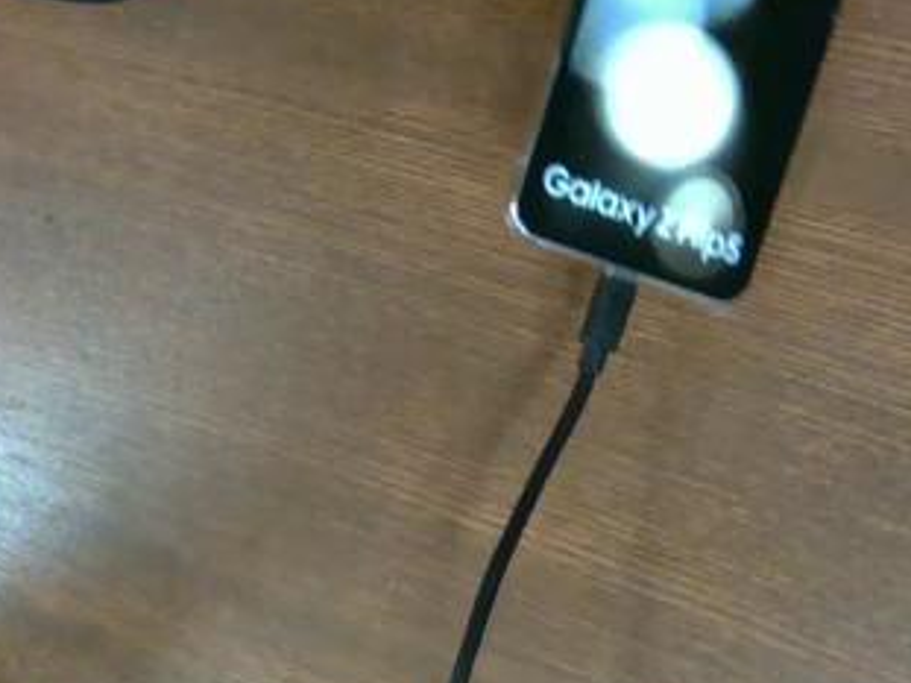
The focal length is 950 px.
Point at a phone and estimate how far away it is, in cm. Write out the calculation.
Pixel: (707, 7)
Opposite edges: (568, 37), (804, 116)
Size in the image = sqrt((804 - 568)**2 + (116 - 37)**2) = 249 px
Real size ~ 6.3 cm
Depth = focal length * real size / size in the image = 950 * 6.3 / 249 = 24.0 cm
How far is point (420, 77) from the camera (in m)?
0.282
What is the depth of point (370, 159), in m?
0.288
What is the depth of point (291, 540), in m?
0.300
